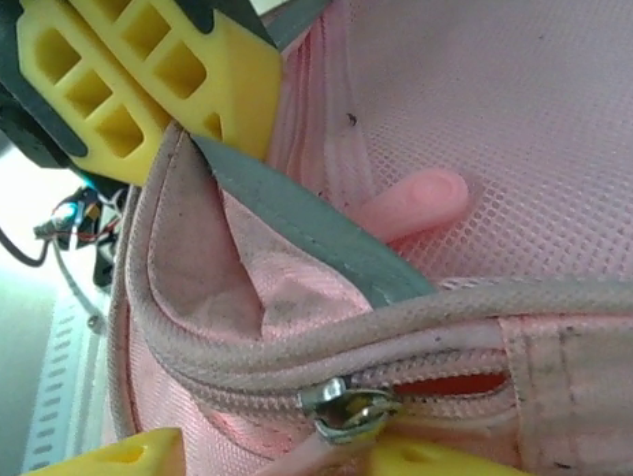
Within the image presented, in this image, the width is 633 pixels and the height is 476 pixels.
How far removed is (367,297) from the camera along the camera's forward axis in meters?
0.080

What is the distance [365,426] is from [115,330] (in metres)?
0.085

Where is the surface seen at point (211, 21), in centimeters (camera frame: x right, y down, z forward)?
(-2.4, -4.9, 12.1)

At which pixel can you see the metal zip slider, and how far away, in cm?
(347, 411), 7.5 cm

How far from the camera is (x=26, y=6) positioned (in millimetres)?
125

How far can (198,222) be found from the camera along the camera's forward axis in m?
0.111

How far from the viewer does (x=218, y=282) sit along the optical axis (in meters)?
0.101

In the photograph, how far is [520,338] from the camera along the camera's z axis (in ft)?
0.251

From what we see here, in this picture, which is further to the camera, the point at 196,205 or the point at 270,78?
the point at 270,78

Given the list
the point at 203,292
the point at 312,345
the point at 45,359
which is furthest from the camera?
the point at 45,359

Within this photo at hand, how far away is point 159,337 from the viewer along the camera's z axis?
0.282 ft

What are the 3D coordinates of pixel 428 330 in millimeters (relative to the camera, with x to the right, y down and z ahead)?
(15, 13, 74)

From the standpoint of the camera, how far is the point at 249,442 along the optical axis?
0.093 metres

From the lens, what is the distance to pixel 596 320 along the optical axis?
75 mm

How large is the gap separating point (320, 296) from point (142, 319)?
0.031 m

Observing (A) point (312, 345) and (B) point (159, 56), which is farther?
(B) point (159, 56)

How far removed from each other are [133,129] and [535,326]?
0.106 m
